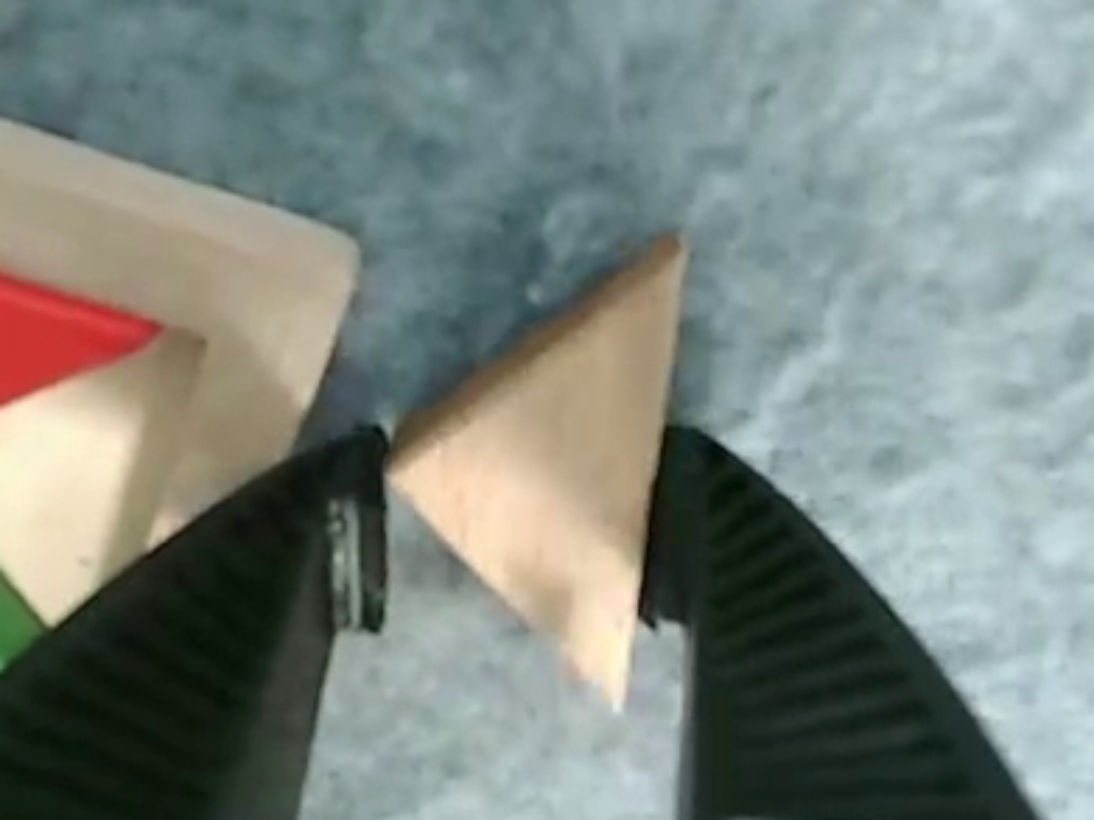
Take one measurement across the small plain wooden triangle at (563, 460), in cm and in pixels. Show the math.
True size ≈ 2.3 cm
Edge pixels: (396, 437), (656, 474)
Apparent size = √((656 − 396)² + (474 − 437)²) = 263 px
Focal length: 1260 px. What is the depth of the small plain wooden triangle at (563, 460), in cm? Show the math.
Distance from the camera = focal length × true size / apparent size = 1260 × 2.3 / 263 = 11.0 cm
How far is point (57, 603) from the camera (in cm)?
12.7
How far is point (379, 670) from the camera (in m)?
0.132
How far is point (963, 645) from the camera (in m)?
0.129
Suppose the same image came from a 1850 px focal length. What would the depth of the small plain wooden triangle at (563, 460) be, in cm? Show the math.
Distance from the camera = focal length × true size / apparent size = 1850 × 2.3 / 263 = 16.2 cm
